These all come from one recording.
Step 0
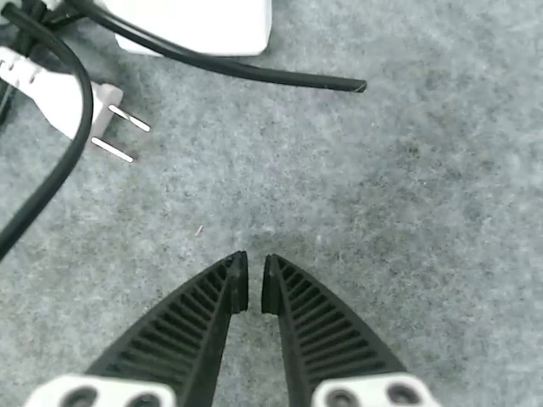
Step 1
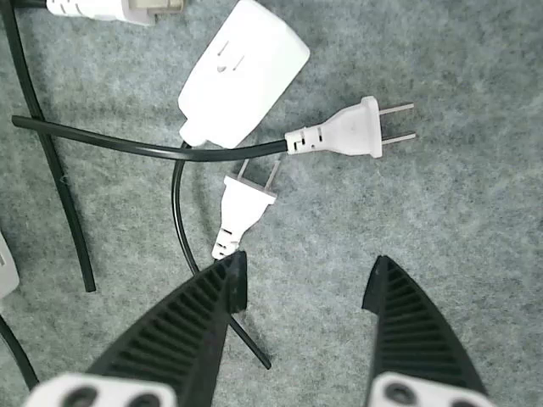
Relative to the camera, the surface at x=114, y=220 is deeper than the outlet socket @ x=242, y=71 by 5 cm.
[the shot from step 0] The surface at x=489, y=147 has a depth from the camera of 15 cm.
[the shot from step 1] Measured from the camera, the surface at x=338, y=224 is 18 cm away.
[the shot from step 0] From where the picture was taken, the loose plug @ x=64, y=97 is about 12 cm away.
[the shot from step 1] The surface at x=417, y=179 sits 17 cm from the camera.
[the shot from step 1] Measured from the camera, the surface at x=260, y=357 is 20 cm away.
